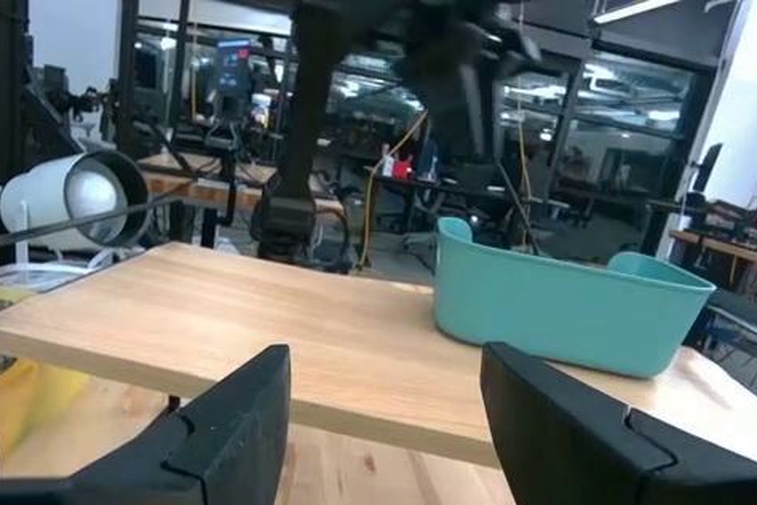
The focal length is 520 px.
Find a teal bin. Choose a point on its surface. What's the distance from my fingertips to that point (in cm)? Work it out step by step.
Where the fingertips would meet: pixel (397, 375), depth ≈ 10.9 cm
Teal bin: pixel (567, 312), depth ≈ 29.4 cm
Ahead = object depth - fingertip depth = 29.4 - 10.9 = 18.5 cm
Right of the fingertips ≈ 11.4 cm
Down from the fingertips ≈ -0.4 cm
Total distance = sqrt(ahead^2 + right^2 + down^2) = sqrt(18.5^2 + 11.4^2 + (-0.4)^2) = 21.7 cm
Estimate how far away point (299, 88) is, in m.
0.636
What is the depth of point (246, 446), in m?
0.072
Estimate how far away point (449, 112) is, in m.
0.351
